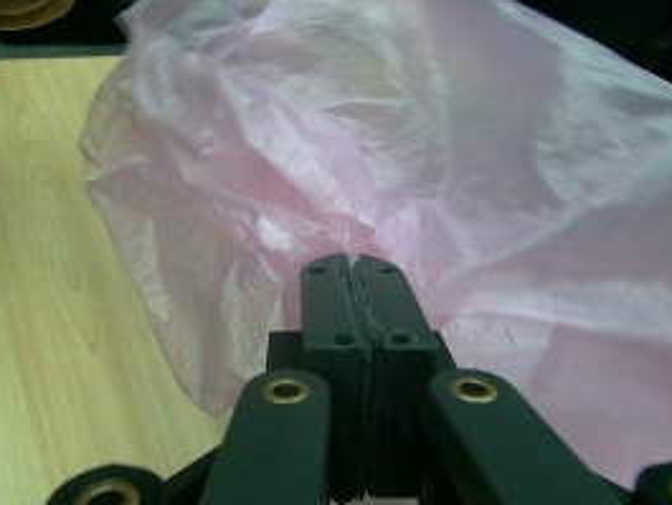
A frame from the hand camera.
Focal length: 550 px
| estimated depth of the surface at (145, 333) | 34.2 cm |
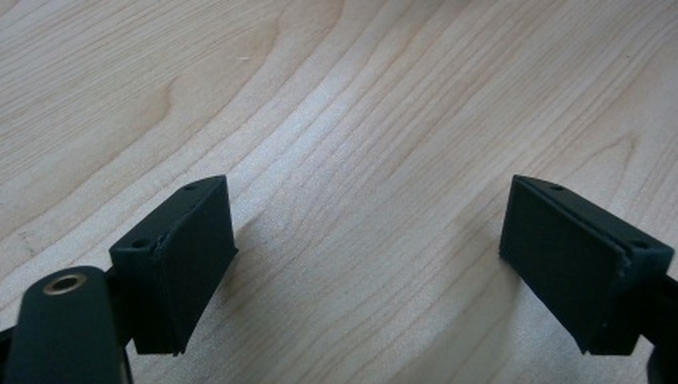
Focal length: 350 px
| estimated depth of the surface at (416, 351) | 9.0 cm |
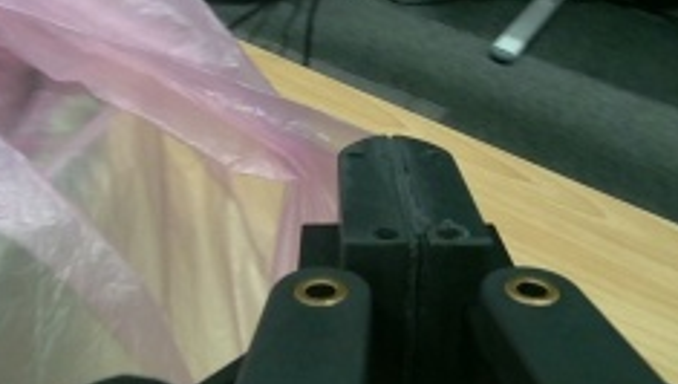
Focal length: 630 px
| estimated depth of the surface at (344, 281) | 7.4 cm |
